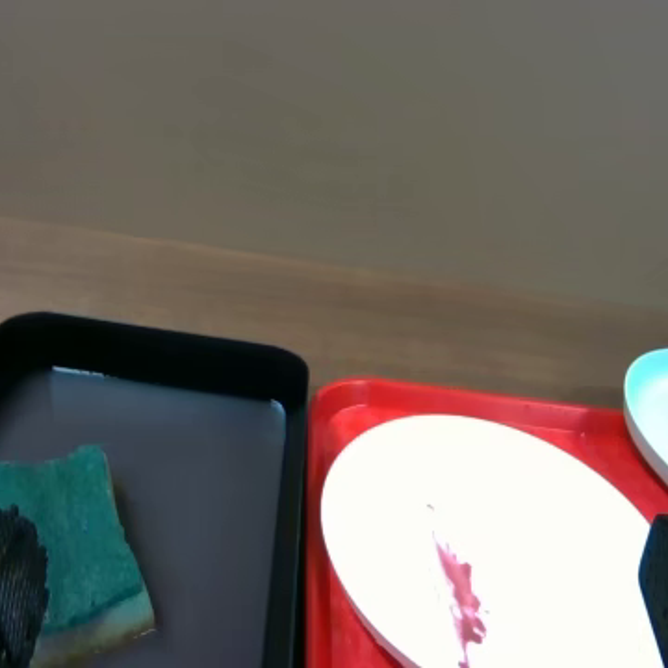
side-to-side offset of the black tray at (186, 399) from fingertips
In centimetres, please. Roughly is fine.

10 centimetres to the left

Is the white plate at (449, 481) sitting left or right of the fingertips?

Right

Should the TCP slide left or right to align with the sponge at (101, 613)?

Left

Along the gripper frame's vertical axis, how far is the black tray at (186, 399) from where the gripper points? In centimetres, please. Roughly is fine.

13 centimetres down

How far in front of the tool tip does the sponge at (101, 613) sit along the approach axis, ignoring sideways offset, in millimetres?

Around 88 millimetres

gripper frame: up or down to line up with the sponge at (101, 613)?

Down

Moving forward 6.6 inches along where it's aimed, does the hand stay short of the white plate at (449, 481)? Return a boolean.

True

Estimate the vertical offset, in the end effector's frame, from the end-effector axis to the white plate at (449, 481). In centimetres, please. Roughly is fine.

16 centimetres down

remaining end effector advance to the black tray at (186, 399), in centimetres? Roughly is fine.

Around 26 centimetres

